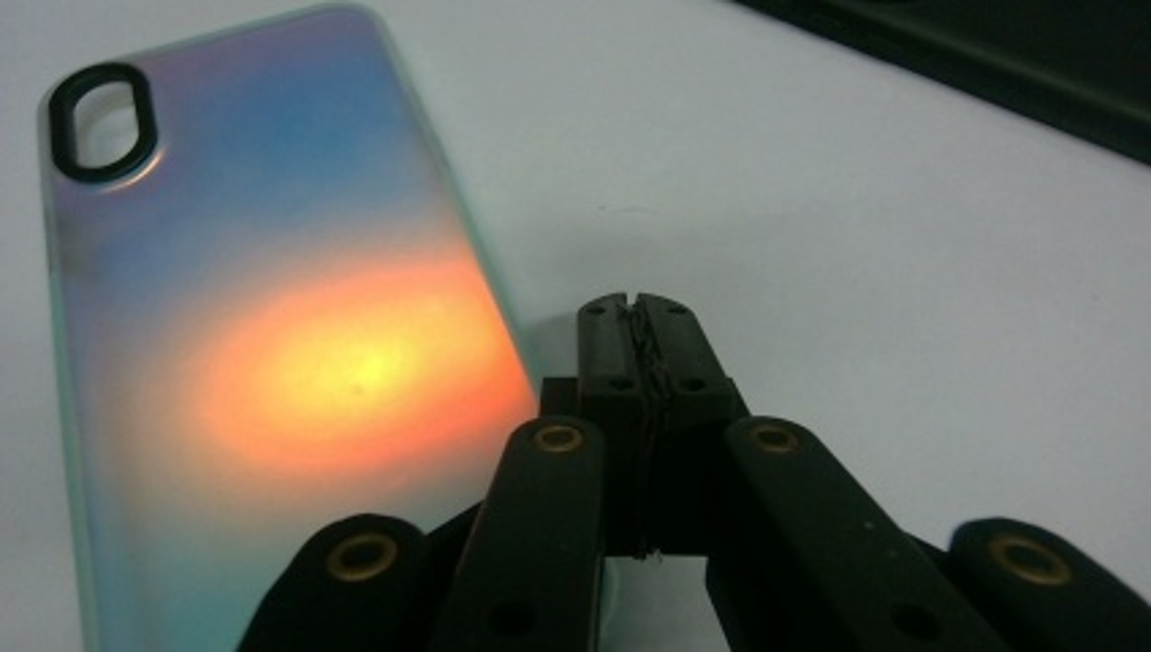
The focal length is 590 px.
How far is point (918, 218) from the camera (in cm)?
13.2
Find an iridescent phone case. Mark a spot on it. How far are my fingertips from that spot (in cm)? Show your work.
Where the fingertips would meet: at (625, 365), depth ≈ 11.4 cm
Iridescent phone case: at (297, 384), depth ≈ 11.0 cm
Forward = object depth − fingertip depth = 11.0 − 11.4 = -0.4 cm
Right of the fingertips ≈ -6.1 cm
Down from the fingertips ≈ 0.3 cm
Distance = √(forward² + right² + down²) = √((-0.4)² + (-6.1)² + 0.3²) = 6.1 cm
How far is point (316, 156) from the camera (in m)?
0.129
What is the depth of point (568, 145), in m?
0.136
